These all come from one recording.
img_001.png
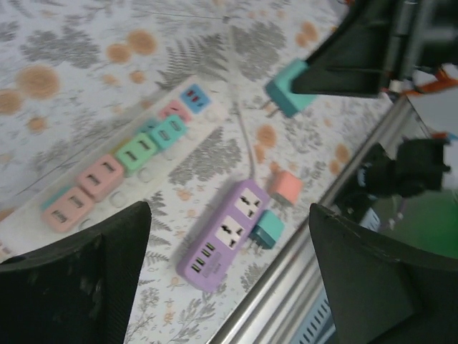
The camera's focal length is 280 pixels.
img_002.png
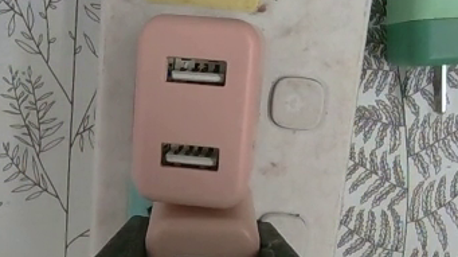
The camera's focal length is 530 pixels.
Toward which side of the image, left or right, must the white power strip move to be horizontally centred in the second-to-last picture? right
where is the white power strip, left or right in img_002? right
